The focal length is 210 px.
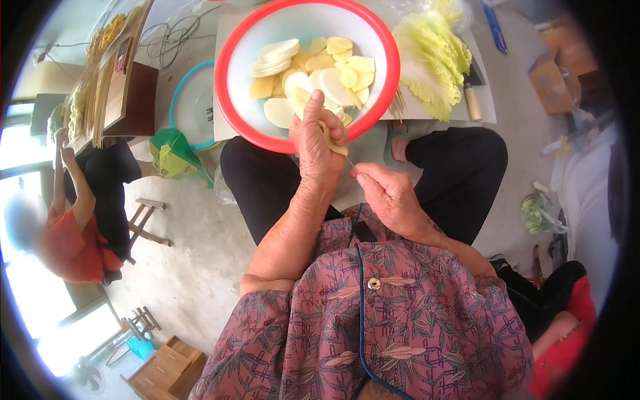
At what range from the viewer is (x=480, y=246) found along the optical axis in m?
0.652

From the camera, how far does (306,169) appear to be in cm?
25.7

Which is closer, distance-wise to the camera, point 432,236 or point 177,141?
point 432,236

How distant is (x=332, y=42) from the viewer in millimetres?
387

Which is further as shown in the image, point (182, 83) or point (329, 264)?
point (182, 83)

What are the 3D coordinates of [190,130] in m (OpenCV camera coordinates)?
(-0.515, -0.263, 0.738)

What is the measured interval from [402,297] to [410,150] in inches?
18.95

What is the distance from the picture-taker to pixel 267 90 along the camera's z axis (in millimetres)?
435

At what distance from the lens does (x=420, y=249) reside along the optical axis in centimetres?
22.9

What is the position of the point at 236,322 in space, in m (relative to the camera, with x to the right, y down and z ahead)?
(-0.088, 0.153, 0.195)

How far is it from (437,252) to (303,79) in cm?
39.9

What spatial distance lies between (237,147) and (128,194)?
4.091 ft

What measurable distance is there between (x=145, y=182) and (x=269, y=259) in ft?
3.798

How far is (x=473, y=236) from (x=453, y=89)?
13.23 inches

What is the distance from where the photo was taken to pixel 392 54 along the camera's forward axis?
0.964 ft

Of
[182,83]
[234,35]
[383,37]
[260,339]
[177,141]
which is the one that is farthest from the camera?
[182,83]

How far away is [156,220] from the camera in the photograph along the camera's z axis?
937 mm

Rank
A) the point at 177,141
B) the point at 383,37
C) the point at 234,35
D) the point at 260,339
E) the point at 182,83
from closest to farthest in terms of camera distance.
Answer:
1. the point at 260,339
2. the point at 383,37
3. the point at 234,35
4. the point at 177,141
5. the point at 182,83

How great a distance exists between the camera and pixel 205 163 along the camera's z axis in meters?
0.845

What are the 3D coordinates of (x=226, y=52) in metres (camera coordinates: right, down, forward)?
(-0.190, -0.312, 0.351)

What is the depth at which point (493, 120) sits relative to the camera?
0.353 m

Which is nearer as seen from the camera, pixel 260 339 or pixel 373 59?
pixel 260 339

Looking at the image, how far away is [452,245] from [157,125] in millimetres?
1320
